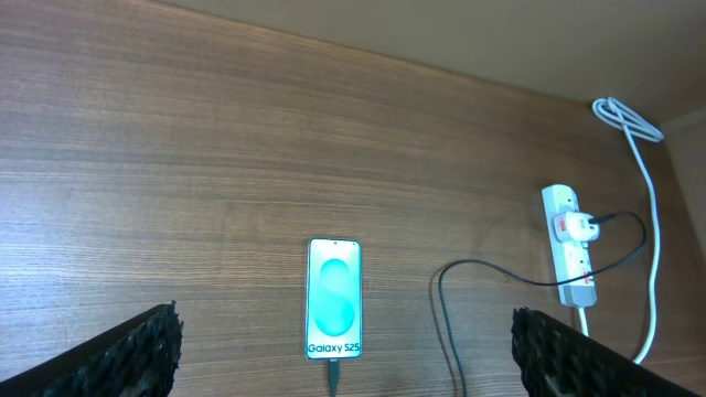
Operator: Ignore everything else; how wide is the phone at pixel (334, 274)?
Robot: 7.1 cm
